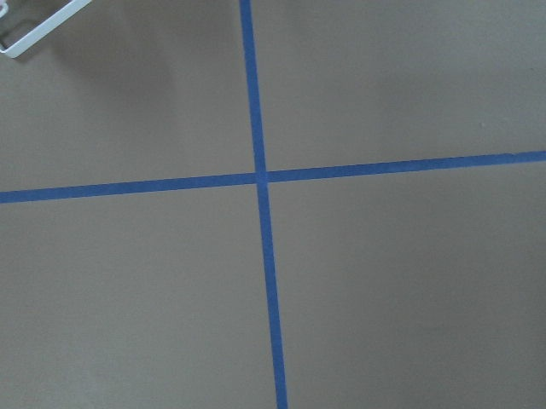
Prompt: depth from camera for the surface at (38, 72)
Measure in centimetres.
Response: 34 centimeters

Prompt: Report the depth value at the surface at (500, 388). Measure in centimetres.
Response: 37 centimeters

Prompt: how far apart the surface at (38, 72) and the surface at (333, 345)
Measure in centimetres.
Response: 35 centimeters

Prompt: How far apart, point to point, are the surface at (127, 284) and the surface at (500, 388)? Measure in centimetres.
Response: 35 centimeters

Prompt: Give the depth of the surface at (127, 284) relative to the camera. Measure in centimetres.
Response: 35 centimeters

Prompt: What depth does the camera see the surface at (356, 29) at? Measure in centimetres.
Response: 35 centimeters

